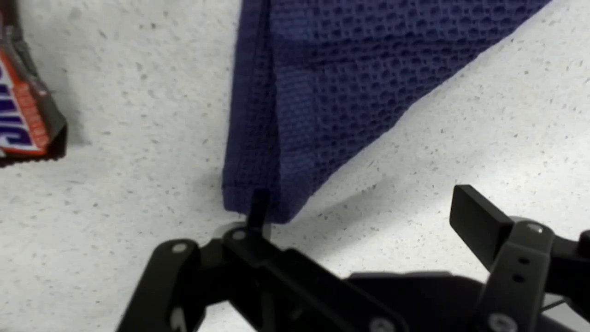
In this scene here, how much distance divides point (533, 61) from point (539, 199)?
0.343 ft

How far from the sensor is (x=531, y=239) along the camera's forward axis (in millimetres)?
108

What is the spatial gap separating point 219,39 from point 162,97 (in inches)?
1.24

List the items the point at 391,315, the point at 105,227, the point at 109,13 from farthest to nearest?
the point at 105,227 → the point at 109,13 → the point at 391,315

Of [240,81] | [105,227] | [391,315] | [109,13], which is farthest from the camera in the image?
[105,227]

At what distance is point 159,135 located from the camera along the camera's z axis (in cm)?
13.9

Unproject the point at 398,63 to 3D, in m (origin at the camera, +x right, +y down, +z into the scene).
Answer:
(0.040, -0.040, 0.132)

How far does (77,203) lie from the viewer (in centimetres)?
15.2

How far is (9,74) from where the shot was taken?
0.101 meters

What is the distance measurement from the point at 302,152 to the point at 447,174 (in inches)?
3.69

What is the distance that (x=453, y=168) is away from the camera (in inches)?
7.31

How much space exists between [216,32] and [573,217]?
0.856ft

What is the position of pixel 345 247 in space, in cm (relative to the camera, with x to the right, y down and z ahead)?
(3.0, 5.1, 21.2)

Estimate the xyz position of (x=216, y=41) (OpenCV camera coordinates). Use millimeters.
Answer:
(-29, -45, 120)

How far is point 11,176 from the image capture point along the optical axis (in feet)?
0.455

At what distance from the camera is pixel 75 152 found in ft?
0.451

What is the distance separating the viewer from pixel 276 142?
0.147 m

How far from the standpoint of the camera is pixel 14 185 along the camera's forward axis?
141mm

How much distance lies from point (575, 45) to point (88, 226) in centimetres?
23.8

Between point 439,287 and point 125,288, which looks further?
point 125,288

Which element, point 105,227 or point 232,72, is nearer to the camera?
point 232,72

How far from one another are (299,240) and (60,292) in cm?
13.4

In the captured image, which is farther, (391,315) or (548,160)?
(548,160)
